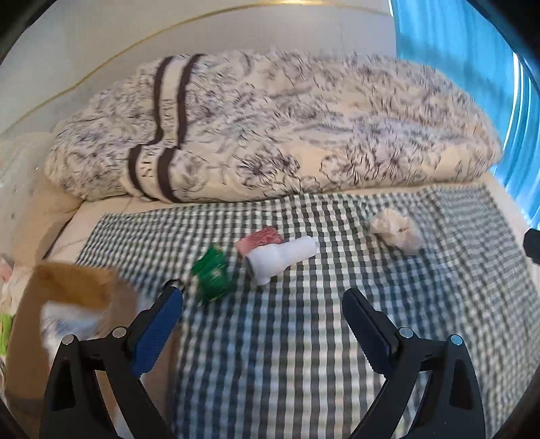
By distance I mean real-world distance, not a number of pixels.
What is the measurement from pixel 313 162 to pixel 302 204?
0.081m

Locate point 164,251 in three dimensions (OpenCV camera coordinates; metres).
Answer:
(-0.179, 0.037, 0.349)

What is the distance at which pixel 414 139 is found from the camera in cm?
33.1

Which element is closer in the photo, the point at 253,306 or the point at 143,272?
the point at 253,306

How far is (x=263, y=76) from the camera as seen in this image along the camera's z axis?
0.504 m

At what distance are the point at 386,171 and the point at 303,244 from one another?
23.5 centimetres

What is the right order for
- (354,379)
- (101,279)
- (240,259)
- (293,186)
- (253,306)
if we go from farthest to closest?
(293,186), (240,259), (253,306), (354,379), (101,279)

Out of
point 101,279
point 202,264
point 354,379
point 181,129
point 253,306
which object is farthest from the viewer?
point 181,129

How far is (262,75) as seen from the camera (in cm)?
50.4

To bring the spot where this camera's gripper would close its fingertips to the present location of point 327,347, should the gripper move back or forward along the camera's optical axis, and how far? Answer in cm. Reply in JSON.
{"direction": "forward", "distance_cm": 7.7}

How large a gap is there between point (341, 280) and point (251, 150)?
292 mm

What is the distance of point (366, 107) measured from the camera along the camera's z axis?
0.420 m

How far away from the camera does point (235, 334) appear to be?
238mm

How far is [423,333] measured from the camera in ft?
0.604

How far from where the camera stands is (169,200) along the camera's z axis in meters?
0.427

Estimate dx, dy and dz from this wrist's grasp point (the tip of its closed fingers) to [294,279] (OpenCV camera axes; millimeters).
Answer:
(44, 33, 150)

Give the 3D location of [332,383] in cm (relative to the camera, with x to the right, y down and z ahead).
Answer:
(7.9, 17.1, 17.6)

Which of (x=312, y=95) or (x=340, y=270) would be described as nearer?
(x=340, y=270)

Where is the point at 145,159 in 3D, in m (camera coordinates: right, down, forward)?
(-0.260, -0.159, 0.392)

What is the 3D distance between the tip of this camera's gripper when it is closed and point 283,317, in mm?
139

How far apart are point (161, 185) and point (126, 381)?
0.419 m

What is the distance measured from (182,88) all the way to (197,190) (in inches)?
15.59

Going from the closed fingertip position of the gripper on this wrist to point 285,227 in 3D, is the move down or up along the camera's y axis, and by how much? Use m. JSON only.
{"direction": "up", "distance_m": 0.040}

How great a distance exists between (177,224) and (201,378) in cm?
28.9

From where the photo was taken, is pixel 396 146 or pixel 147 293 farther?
pixel 396 146

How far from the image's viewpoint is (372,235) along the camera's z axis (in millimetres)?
299

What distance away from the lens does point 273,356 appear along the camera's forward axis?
0.212m
